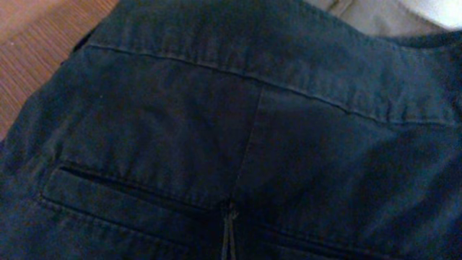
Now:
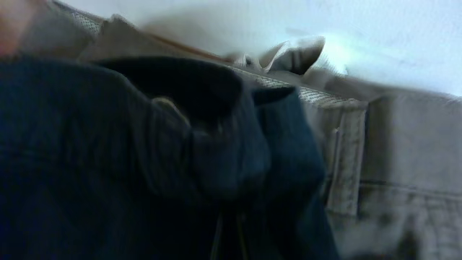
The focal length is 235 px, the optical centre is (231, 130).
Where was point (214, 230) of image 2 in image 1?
on the gripper
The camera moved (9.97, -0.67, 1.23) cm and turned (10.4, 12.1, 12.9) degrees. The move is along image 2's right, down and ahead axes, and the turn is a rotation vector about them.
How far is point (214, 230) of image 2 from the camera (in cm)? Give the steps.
Same point in image 1: it moves with the camera, so can't triangulate
Depth: about 7.1 cm
